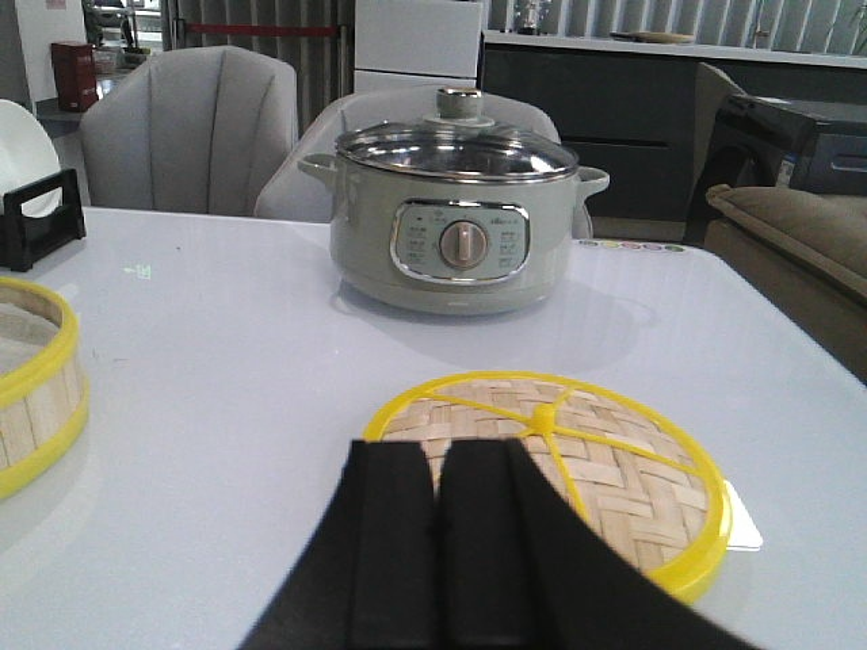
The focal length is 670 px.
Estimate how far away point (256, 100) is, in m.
1.42
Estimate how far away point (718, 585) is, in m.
0.35
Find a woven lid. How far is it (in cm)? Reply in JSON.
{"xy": [642, 484], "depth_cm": 37.2}
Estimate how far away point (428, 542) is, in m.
0.09
